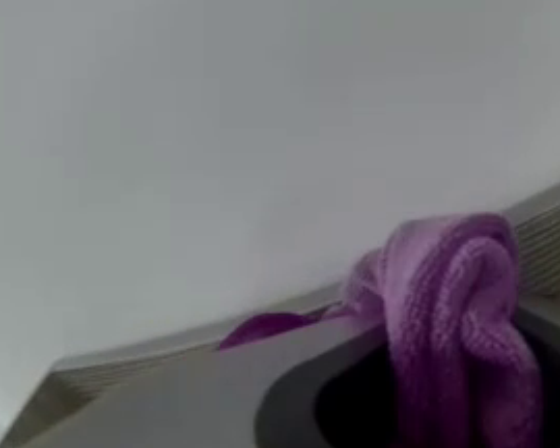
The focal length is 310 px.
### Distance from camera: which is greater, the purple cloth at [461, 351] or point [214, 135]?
Point [214, 135]

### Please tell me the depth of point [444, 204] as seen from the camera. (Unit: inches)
4.3 inches

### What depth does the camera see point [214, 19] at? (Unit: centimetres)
10.6 centimetres

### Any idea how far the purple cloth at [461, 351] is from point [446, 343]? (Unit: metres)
0.005 metres

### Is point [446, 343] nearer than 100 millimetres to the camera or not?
Yes

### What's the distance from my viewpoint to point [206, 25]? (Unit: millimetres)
109 millimetres

